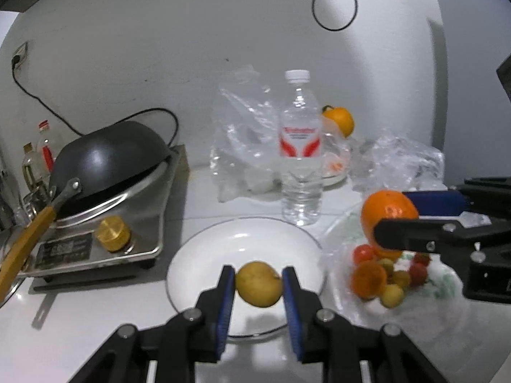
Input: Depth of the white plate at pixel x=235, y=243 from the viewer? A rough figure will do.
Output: Approx. 29 centimeters.
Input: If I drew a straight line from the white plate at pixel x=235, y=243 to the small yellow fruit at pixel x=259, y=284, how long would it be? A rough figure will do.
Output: Approx. 19 centimeters.
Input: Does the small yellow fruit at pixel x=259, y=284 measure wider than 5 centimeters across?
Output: No.
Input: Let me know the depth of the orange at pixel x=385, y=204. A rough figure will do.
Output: Approx. 12 centimeters.
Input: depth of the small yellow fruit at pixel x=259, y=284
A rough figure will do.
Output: Approx. 11 centimeters.
